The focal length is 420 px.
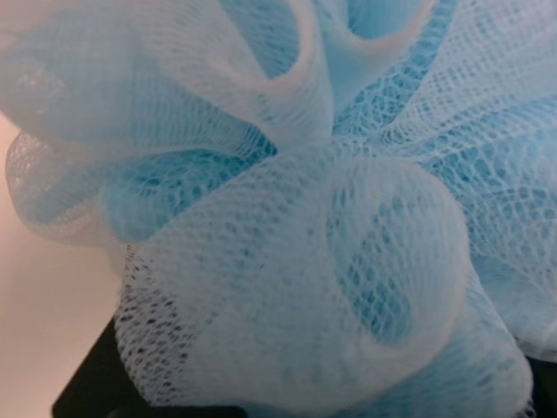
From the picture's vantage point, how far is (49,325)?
28.2 cm

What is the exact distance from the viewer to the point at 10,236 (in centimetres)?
29.6

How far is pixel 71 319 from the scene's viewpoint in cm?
28.2

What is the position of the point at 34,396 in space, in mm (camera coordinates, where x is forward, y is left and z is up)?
(272, 157, -121)

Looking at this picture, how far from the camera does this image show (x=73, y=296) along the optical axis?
0.286 m

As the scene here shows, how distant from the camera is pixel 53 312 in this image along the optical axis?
11.16 inches

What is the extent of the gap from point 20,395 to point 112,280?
0.091 metres

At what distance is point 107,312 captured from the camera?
0.283m

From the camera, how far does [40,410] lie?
270mm

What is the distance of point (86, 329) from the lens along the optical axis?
0.281 meters

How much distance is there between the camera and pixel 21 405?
0.887 ft

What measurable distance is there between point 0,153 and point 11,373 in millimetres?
154

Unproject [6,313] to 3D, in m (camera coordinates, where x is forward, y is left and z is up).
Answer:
(0.284, 0.182, -0.070)

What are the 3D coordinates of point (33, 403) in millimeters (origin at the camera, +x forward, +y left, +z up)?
(271, 157, -125)
